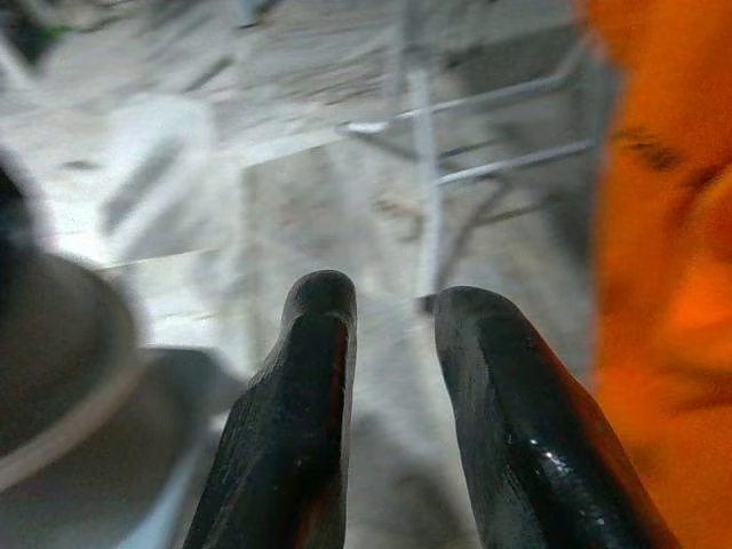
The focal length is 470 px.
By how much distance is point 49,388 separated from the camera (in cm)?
34.6

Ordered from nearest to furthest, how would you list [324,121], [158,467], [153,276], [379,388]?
1. [158,467]
2. [379,388]
3. [153,276]
4. [324,121]

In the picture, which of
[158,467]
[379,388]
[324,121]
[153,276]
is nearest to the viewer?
[158,467]

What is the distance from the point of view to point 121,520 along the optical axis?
0.463 m

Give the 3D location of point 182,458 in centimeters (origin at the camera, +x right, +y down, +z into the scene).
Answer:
(-20.9, 20.3, 51.8)

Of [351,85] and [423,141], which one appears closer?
[423,141]

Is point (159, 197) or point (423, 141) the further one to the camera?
point (159, 197)

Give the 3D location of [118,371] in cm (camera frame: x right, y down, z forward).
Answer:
(-22.1, 8.3, 40.8)

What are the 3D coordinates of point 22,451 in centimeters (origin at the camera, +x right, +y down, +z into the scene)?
(-24.3, 12.2, 32.4)

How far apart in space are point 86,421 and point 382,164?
0.830 m

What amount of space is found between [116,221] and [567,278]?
95.5cm

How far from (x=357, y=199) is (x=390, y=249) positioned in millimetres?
153

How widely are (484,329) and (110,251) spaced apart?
1.073 meters

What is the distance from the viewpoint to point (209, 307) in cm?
89.9

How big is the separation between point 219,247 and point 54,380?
0.641m

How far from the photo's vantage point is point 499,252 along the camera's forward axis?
902mm

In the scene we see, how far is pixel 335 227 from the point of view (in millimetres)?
974

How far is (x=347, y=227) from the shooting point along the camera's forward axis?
97.1 cm

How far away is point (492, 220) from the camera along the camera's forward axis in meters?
0.940

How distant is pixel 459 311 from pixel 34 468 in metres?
0.387

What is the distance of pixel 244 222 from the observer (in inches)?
39.39

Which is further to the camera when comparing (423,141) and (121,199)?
(121,199)

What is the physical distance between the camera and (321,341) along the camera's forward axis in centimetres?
7.1
